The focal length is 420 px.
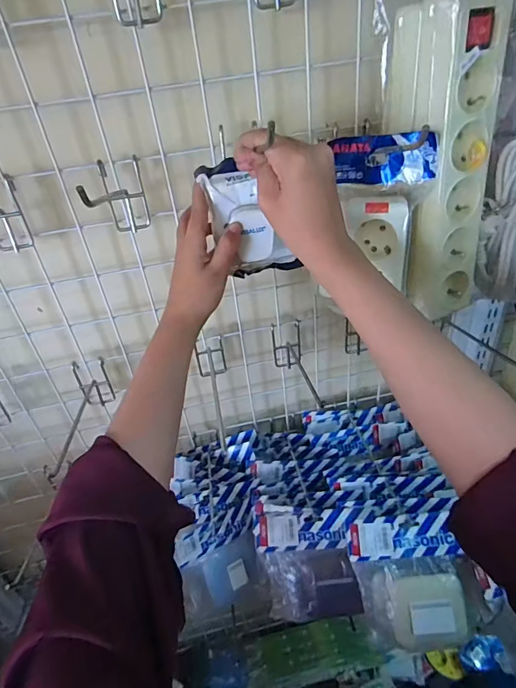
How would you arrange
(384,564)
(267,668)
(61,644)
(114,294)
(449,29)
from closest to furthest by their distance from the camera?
(61,644) → (449,29) → (384,564) → (114,294) → (267,668)

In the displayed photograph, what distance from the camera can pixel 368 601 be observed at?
48.8cm

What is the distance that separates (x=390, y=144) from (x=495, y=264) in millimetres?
179

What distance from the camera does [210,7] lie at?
397 millimetres

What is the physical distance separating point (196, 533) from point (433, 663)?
3.218ft

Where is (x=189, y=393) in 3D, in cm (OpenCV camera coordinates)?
(-10.6, 7.8, 65.7)

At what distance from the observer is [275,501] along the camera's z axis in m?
0.568

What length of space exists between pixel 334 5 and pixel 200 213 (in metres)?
0.240

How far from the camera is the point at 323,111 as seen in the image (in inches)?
18.34

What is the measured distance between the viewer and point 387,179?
372 millimetres

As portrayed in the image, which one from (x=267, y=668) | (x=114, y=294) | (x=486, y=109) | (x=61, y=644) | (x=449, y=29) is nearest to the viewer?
(x=61, y=644)

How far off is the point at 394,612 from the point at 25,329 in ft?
1.803

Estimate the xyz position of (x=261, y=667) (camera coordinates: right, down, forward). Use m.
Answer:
(0.008, 0.827, 1.075)

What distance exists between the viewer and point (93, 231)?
1.618 ft

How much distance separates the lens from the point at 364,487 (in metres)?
0.558

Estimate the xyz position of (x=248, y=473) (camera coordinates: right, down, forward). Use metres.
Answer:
(-0.014, 0.191, 0.622)

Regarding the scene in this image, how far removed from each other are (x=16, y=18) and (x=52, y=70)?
44mm

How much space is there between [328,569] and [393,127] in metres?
0.495

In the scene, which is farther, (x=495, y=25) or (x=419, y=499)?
(x=419, y=499)

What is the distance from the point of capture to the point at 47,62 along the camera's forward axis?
401 millimetres

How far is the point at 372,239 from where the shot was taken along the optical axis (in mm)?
399

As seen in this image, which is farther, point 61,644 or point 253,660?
point 253,660

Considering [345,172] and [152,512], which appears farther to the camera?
[345,172]
